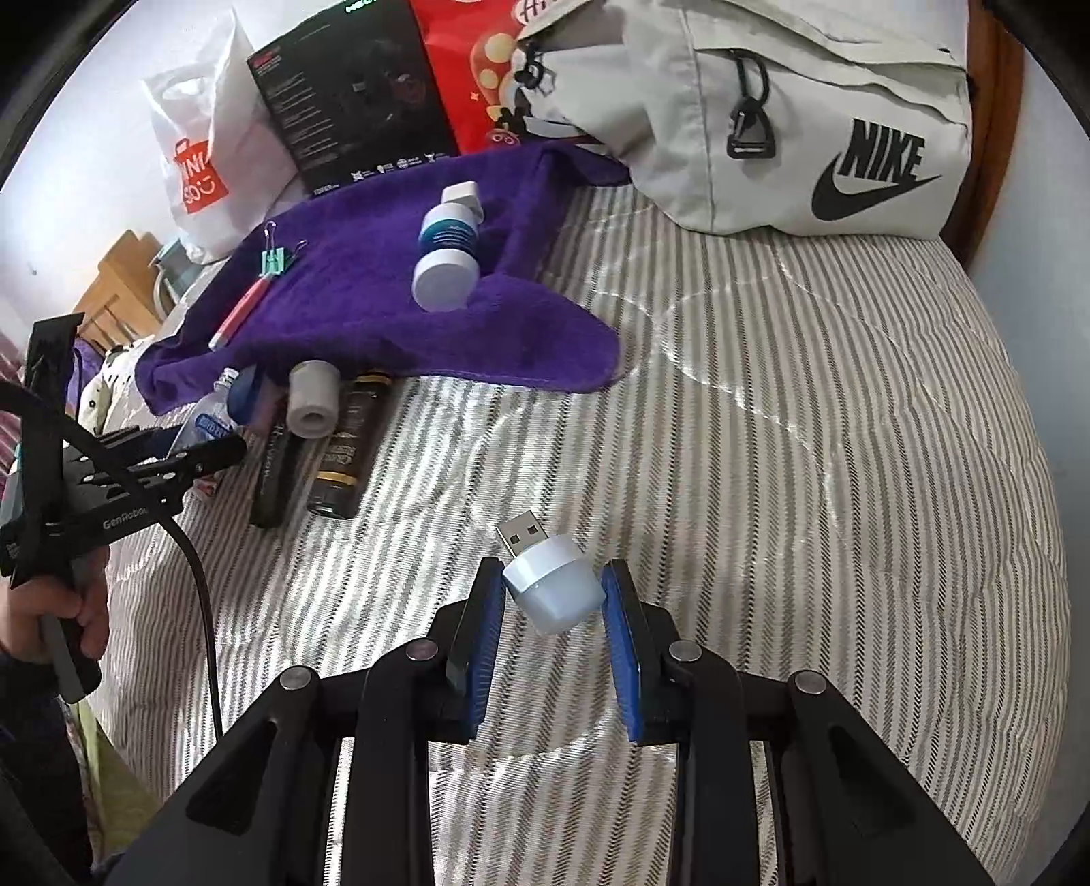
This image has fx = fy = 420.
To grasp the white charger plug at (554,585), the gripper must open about 2.2cm.
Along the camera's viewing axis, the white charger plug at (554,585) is 10.4cm out.
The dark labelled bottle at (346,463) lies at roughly 17.7cm from the camera.
